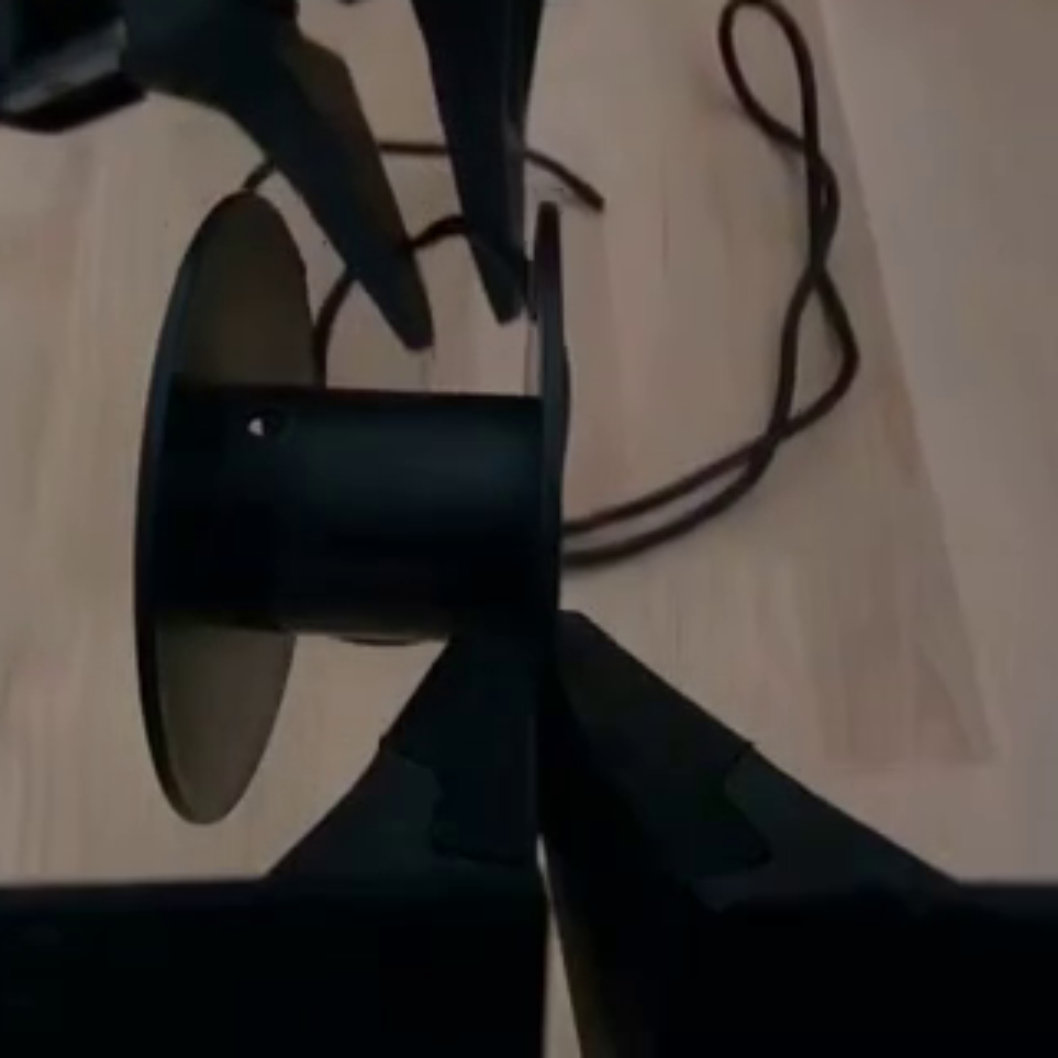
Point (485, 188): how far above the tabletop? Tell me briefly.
Its height is 115 millimetres.

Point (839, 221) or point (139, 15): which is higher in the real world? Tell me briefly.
It's point (139, 15).

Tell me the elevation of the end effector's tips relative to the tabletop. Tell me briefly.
The tips are 170 millimetres up.

